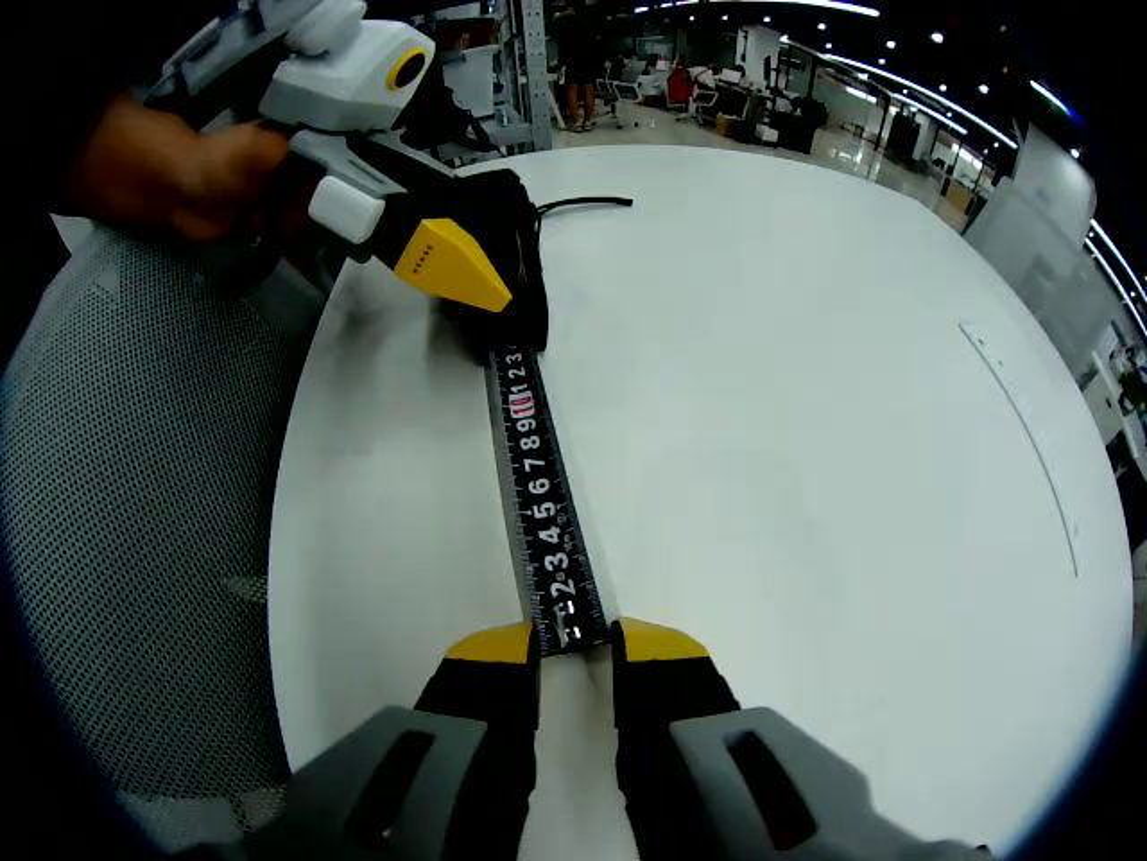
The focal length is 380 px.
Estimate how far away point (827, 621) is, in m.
0.119
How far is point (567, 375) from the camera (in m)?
0.188
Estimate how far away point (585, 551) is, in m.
0.127
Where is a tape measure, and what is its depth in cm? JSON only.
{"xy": [547, 546], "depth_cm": 12.8}
